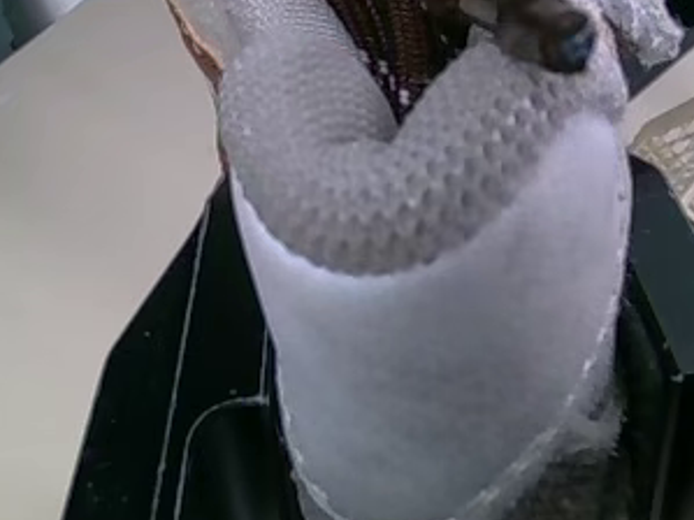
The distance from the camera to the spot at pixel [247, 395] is 6.4cm.
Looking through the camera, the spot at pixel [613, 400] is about 6.7cm away.
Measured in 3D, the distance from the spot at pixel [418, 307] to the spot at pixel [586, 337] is 1.3cm.
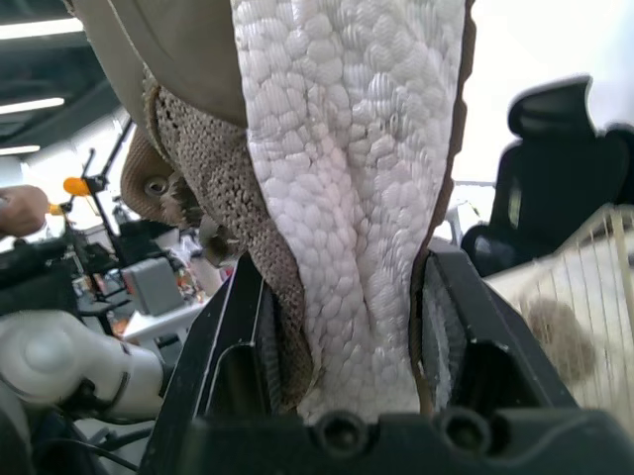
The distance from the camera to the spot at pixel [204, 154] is 6.9cm.
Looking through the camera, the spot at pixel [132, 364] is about 33.2cm away.
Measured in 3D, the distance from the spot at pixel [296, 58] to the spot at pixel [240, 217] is 2.9cm.
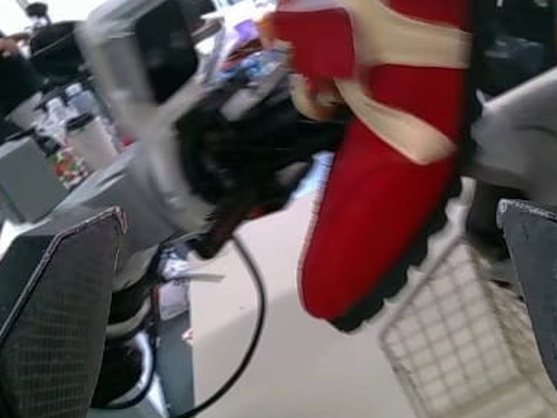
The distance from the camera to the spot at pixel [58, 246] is 7.8cm.
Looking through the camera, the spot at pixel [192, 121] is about 25.6cm away.
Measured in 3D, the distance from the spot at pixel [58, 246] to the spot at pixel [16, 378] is 2.0cm.
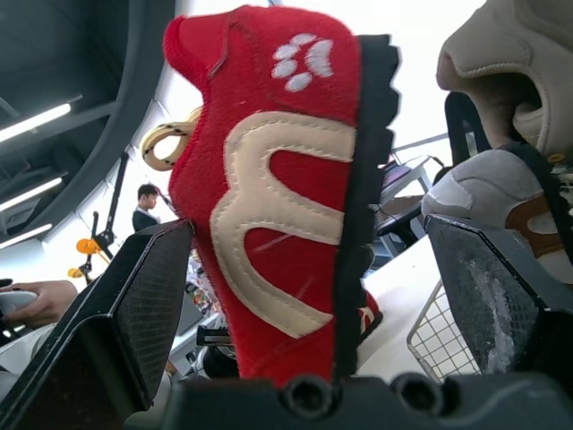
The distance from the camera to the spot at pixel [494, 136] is 23.8cm.
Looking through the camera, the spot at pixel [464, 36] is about 19.9cm away.
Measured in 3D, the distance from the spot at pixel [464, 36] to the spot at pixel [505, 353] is 19.2cm.
